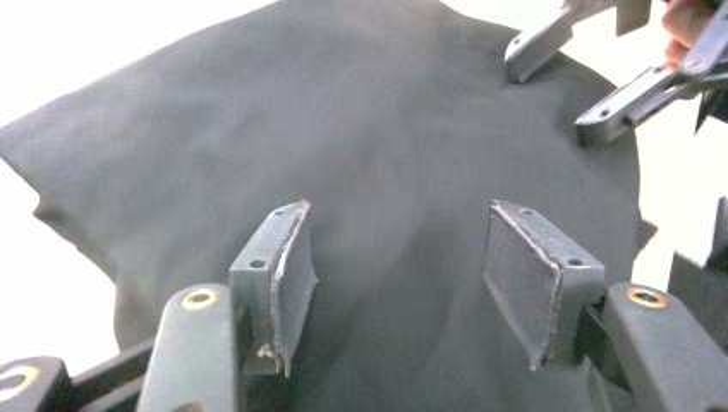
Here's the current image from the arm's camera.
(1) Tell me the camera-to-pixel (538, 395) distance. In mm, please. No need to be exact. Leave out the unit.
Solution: 114
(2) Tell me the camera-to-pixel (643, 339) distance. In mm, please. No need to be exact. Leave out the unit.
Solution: 56
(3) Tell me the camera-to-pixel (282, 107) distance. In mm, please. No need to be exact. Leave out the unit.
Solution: 189
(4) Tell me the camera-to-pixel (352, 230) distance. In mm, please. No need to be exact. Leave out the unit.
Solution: 148
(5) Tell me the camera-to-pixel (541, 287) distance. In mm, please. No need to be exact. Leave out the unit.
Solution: 76
